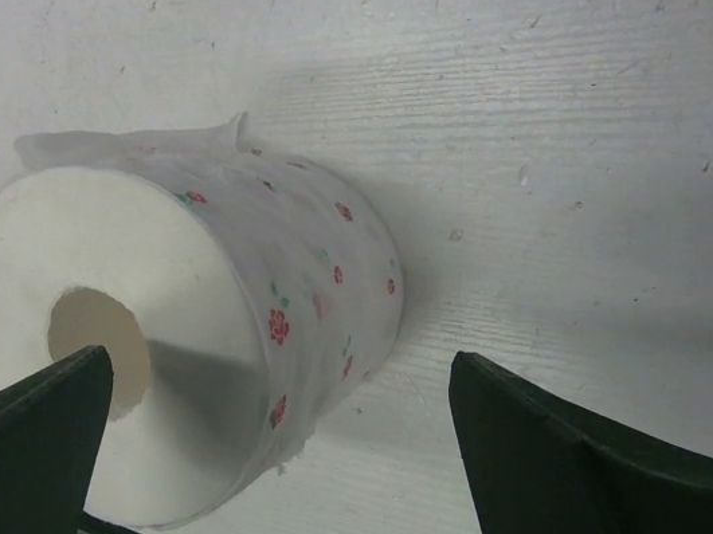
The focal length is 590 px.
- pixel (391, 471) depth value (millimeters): 257
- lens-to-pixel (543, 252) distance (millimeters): 219
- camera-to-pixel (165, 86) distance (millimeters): 268
